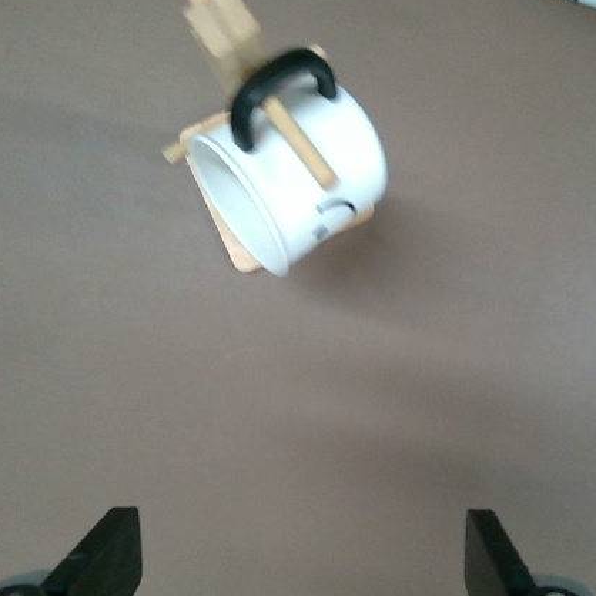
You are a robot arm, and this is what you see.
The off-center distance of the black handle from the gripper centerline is 1 centimetre left.
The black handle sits 28 centimetres from the camera.
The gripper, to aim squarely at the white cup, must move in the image up.
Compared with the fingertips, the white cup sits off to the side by 3 centimetres left.
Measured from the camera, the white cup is 29 centimetres away.
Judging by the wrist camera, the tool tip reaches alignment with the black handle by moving up.
